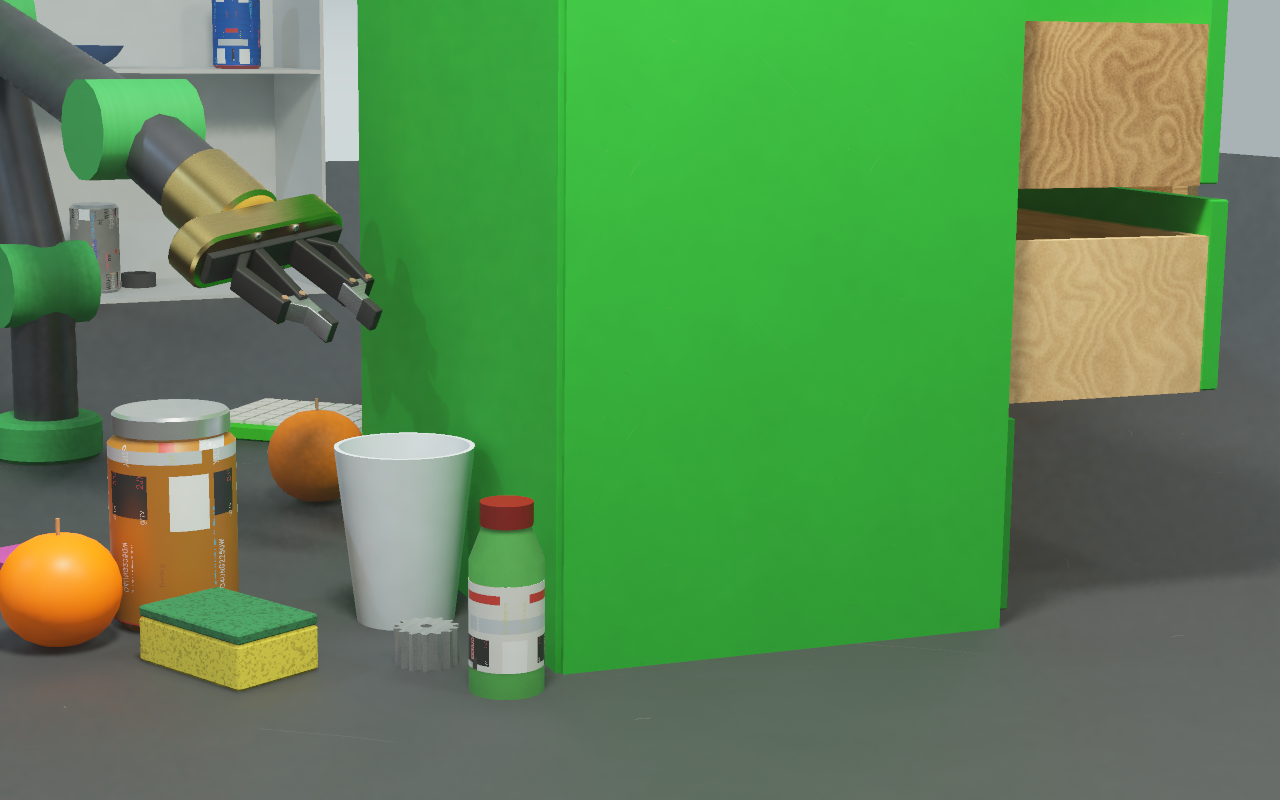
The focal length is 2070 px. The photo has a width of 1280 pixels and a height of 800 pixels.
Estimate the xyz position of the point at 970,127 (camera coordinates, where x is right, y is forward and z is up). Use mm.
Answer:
(197, 1233, 162)

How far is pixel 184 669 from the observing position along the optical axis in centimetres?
118.2

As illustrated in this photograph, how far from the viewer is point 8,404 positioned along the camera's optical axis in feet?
6.68

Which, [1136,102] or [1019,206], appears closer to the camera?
[1136,102]

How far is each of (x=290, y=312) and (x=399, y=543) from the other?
19.0 centimetres

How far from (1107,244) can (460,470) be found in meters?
0.43

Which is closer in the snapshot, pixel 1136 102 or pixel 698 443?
pixel 698 443

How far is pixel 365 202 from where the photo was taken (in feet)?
5.10

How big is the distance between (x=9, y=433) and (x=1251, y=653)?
1.04m

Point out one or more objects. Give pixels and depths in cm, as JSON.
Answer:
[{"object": "bottle", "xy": [506, 602], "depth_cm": 113.7}, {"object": "jar", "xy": [171, 501], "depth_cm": 124.5}]

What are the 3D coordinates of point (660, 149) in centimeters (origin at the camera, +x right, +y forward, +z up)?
(1.2, 116.3, 14.1)

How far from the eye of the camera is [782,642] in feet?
4.08

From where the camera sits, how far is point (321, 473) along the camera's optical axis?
1.59m

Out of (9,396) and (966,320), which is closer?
(966,320)

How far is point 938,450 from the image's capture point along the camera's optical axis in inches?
49.67

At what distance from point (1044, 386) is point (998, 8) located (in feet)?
0.78

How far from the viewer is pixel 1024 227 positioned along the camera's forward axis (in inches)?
59.51

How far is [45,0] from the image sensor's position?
2.91 metres
